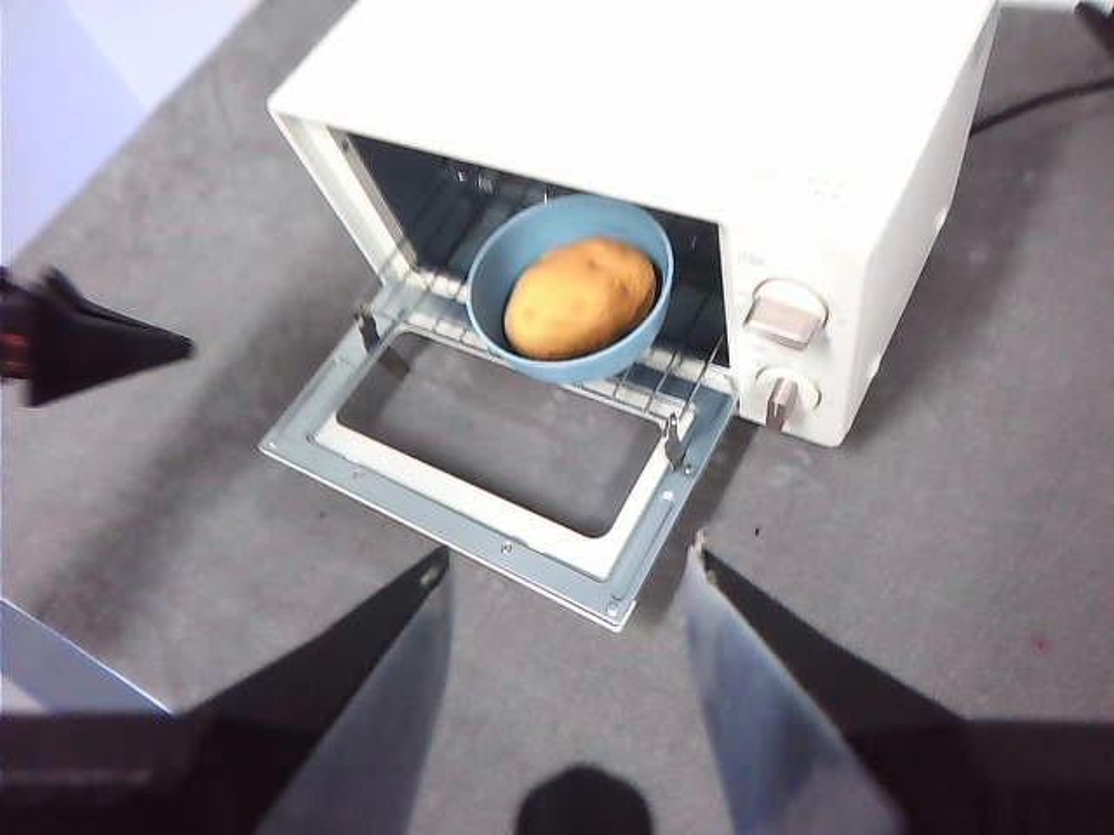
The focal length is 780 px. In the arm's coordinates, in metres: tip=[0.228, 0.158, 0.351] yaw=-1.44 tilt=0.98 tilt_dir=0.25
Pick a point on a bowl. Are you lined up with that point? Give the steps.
Bowl: at (491, 286)
Where the gripper would land if it went straight down: (675, 828)
Gap right in the image ≈ -0.086 m
Gap up in the image ≈ 0.277 m
Image right, in the arm's axes = (cos(yaw), sin(yaw)) = (cos(-1.44), sin(-1.44)) = (0.130, -0.991)
Image up, in the arm's axes = (-sin(yaw), cos(yaw)) = (0.991, 0.130)
Move = gap right * image right + gap up * image up = -0.086 * (0.130, -0.991) + 0.277 * (0.991, 0.130) = (0.263, 0.121) m
Goal = tip + move = (0.228, 0.158) + (0.263, 0.121) = (0.491, 0.279) m
Length of the move = sqrt(0.263^2 + 0.121^2) = 0.289 m
Lined up (within 0.02 m)? 0.289 >= 0.02, so no
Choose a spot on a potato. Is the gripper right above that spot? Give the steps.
Potato: at (582, 296)
Where the gripper would land if it went straight down: (675, 828)
Gap right in the image ≈ -0.028 m
Gap up in the image ≈ 0.243 m
Image right, in the arm's axes = (cos(yaw), sin(yaw)) = (cos(-1.44), sin(-1.44)) = (0.130, -0.991)
Image up, in the arm's axes = (-sin(yaw), cos(yaw)) = (0.991, 0.130)
Move = gap right * image right + gap up * image up = -0.028 * (0.130, -0.991) + 0.243 * (0.991, 0.130) = (0.237, 0.059) m
Goal = tip + move = (0.228, 0.158) + (0.237, 0.059) = (0.465, 0.217) m
Length of the move = sqrt(0.237^2 + 0.059^2) = 0.244 m
Lined up (within 0.02 m)? 0.244 >= 0.02, so no
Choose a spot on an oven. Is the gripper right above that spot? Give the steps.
Oven: at (697, 87)
Where the gripper would land if it went straight down: (675, 828)
Gap right in the image ≈ 0.042 m
Gap up in the image ≈ 0.303 m
Image right, in the arm's axes = (cos(yaw), sin(yaw)) = (cos(-1.44), sin(-1.44)) = (0.130, -0.991)
Image up, in the arm's axes = (-sin(yaw), cos(yaw)) = (0.991, 0.130)
Move = gap right * image right + gap up * image up = 0.042 * (0.130, -0.991) + 0.303 * (0.991, 0.130) = (0.306, -0.002) m
Goal = tip + move = (0.228, 0.158) + (0.306, -0.002) = (0.534, 0.156) m
Length of the move = sqrt(0.306^2 + (-0.002)^2) = 0.306 m
Lined up (within 0.02 m)? 0.306 >= 0.02, so no
